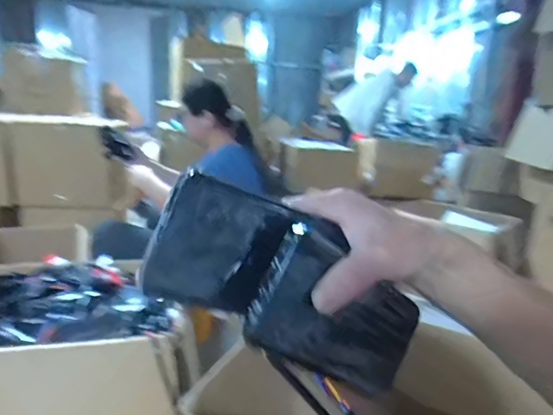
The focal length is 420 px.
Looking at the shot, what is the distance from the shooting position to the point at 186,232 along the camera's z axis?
10.97 inches

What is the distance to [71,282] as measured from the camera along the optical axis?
3.854 feet

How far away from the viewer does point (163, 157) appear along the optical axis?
2.185 m

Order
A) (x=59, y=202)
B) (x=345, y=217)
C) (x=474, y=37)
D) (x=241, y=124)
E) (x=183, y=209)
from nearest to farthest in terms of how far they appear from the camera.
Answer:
(x=183, y=209) → (x=345, y=217) → (x=241, y=124) → (x=59, y=202) → (x=474, y=37)

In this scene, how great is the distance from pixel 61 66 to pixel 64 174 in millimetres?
811

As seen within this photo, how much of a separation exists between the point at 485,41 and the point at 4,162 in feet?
8.483

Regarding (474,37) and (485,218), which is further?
(474,37)

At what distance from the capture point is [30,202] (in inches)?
78.76

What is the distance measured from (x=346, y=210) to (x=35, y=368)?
2.670 feet

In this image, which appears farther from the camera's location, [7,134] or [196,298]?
[7,134]

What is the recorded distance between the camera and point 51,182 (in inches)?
78.98

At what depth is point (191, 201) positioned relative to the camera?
0.281 metres

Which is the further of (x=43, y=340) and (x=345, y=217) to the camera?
(x=43, y=340)

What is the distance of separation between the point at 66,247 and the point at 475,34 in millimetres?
2419

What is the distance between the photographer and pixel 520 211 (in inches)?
89.45

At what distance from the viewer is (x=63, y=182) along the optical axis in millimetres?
2021

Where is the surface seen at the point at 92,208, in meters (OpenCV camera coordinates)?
(-0.917, 0.005, 2.096)

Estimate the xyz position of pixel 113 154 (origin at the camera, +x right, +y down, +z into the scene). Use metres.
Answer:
(-0.642, -0.208, 1.653)

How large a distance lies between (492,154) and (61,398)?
1794 mm

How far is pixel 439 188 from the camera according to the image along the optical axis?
2.744 metres

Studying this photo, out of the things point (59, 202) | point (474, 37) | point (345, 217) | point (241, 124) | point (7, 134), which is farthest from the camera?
point (474, 37)

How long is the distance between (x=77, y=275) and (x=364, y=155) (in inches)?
70.41

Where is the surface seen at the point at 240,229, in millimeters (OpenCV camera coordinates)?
(-25, 15, 294)
